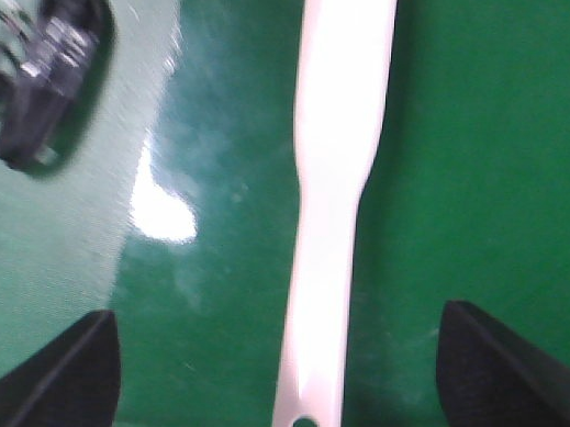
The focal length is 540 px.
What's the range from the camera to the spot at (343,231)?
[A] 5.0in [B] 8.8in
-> [B] 8.8in
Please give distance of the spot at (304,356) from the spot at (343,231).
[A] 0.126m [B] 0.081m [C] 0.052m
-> [C] 0.052m
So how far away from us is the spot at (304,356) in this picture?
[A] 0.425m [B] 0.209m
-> [B] 0.209m
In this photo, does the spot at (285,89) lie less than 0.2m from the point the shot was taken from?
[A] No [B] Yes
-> [A] No
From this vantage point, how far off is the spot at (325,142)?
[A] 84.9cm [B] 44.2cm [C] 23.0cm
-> [C] 23.0cm
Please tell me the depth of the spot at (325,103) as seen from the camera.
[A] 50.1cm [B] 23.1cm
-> [B] 23.1cm
